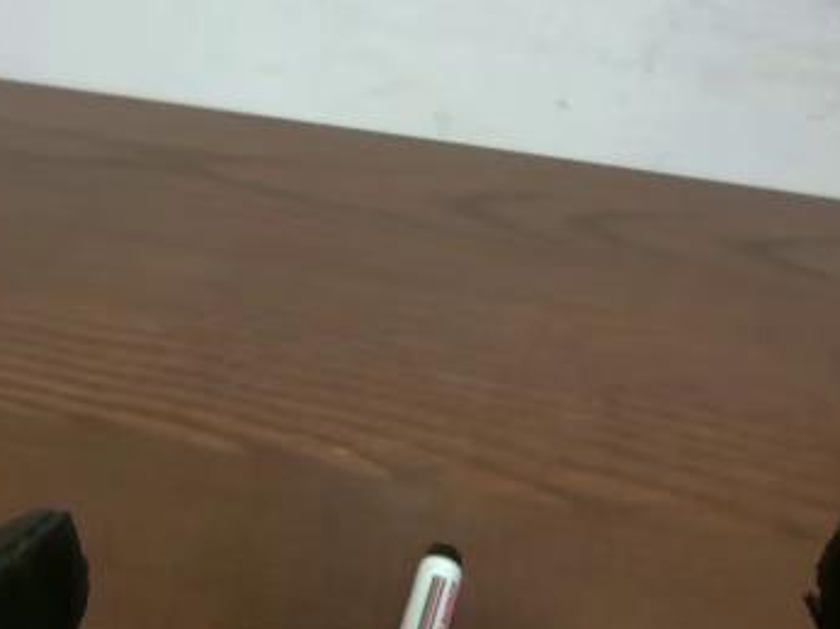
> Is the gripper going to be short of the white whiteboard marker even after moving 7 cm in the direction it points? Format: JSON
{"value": true}
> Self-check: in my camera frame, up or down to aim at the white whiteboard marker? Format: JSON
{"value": "down"}
